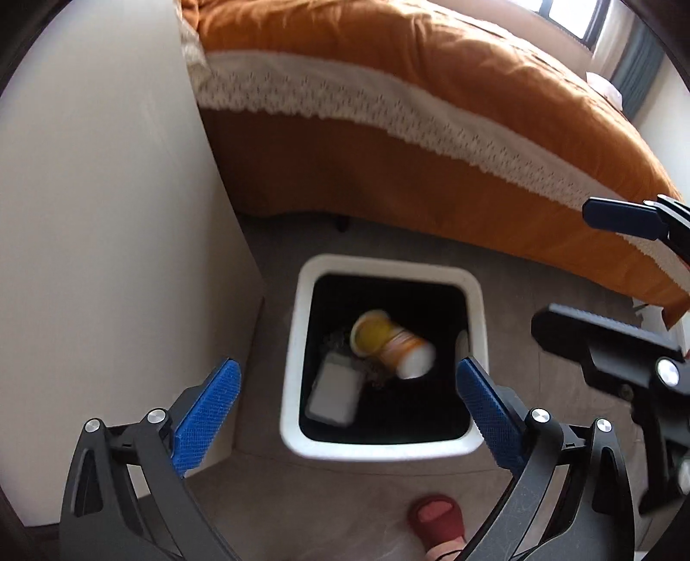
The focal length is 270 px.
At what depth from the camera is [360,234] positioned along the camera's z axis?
66.5 cm

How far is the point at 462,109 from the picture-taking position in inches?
10.18

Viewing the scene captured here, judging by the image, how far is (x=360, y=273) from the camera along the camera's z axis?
29.0 cm

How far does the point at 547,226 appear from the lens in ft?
1.315

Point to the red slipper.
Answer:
(438, 521)

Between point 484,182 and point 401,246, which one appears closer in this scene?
point 484,182

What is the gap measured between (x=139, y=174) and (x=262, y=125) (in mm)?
245

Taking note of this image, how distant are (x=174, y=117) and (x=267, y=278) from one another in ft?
1.561

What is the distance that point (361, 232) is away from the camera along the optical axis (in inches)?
26.28

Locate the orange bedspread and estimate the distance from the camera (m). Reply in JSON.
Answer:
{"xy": [431, 86], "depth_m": 0.241}

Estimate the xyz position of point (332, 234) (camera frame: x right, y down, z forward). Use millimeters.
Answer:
(-27, -139, 660)

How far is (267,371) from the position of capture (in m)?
0.523

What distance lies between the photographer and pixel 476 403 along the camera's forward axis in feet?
0.275

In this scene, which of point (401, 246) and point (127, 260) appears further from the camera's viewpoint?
point (401, 246)

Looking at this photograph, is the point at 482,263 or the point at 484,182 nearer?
the point at 484,182

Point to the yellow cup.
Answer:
(390, 345)

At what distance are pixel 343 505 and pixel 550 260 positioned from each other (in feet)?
2.394

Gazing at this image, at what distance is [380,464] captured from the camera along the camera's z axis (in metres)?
0.468

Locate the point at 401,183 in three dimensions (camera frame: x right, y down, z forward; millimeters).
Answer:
(96, -176, 410)

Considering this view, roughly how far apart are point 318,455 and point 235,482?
1.290 ft

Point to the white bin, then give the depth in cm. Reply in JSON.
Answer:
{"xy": [290, 388], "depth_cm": 23.1}

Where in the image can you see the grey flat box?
(334, 395)
